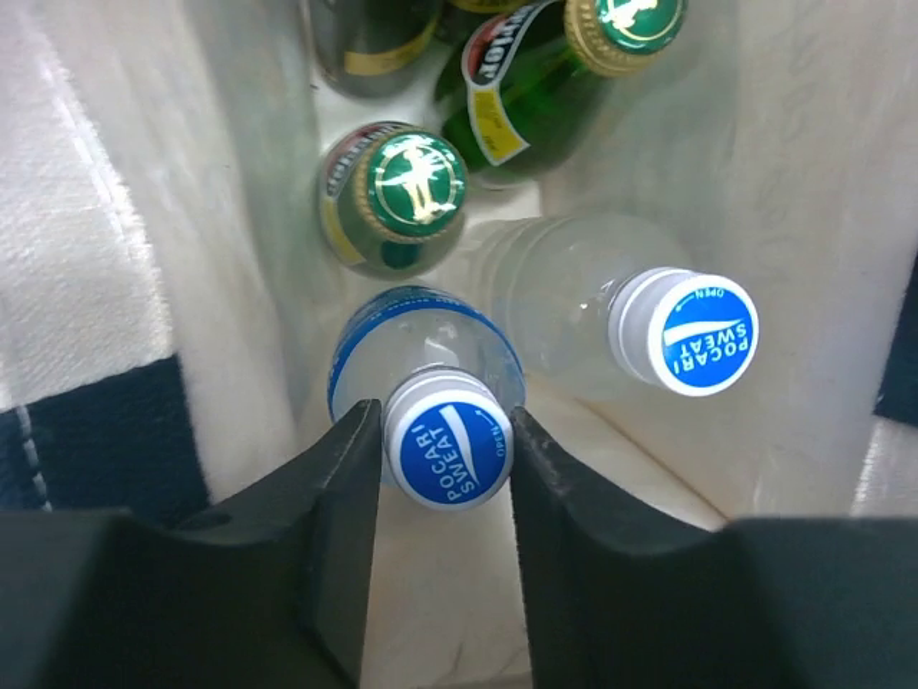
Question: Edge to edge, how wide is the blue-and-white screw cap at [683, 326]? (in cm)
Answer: 3.5 cm

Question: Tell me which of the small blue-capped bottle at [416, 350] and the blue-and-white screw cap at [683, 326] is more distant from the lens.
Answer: the small blue-capped bottle

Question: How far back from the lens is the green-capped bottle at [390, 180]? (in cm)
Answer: 13.4 cm

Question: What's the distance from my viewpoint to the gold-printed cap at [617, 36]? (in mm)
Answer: 137 mm

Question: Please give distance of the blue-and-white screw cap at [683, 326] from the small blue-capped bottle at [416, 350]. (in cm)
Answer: 7.1 cm

